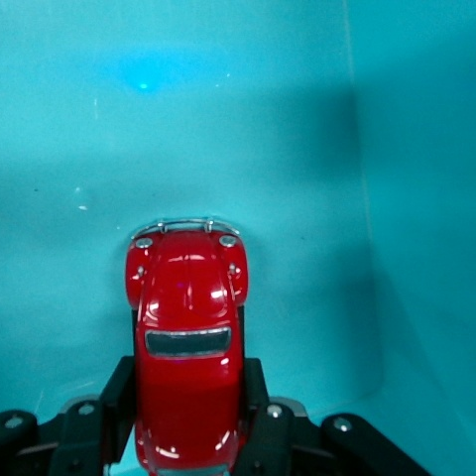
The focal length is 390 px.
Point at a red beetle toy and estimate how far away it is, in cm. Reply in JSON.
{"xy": [186, 338], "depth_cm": 12.4}
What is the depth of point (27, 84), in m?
0.127
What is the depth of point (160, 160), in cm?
14.3
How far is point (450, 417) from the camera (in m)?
0.145
